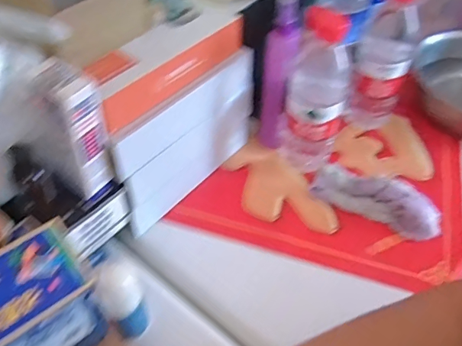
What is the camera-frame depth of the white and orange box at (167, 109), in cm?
51.2
